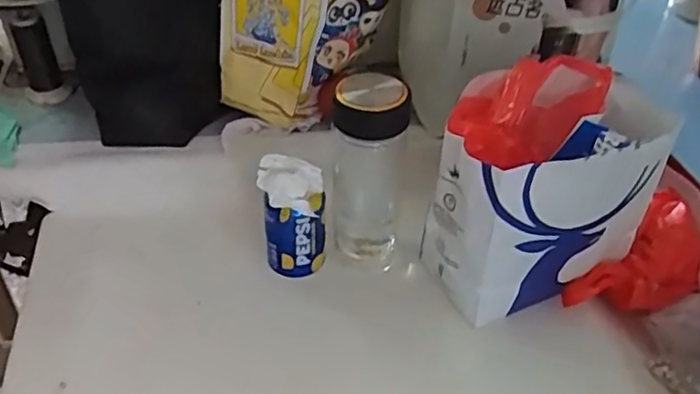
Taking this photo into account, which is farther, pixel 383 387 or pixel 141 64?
pixel 141 64

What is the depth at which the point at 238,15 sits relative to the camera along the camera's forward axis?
78.1 cm

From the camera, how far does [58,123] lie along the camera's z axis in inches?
33.54

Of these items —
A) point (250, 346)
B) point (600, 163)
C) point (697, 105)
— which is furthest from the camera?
point (697, 105)

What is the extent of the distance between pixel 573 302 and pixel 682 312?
115 millimetres

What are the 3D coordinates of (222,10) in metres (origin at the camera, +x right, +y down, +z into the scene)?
(-0.156, -0.227, 0.791)

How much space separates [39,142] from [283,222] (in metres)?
0.355

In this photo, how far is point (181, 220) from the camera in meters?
0.766

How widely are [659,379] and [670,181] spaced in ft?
0.907

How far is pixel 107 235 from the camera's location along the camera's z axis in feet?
2.525

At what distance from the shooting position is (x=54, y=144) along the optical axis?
80.6 centimetres

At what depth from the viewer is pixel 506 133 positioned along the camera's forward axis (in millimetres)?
617

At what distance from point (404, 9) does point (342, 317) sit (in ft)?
1.289

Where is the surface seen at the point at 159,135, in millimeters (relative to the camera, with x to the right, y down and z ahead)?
(-240, -77, 818)

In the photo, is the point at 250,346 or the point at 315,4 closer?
the point at 250,346

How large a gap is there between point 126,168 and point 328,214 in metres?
0.270

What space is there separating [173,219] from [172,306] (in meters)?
0.117

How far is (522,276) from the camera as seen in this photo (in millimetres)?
652

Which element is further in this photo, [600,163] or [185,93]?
[185,93]

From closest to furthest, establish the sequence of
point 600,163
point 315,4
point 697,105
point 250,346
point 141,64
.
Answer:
point 600,163 < point 250,346 < point 315,4 < point 141,64 < point 697,105

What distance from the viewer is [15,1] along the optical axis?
0.781m

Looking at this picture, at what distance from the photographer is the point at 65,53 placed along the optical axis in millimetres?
901

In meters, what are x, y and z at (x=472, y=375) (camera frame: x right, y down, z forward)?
(0.119, 0.174, 0.631)
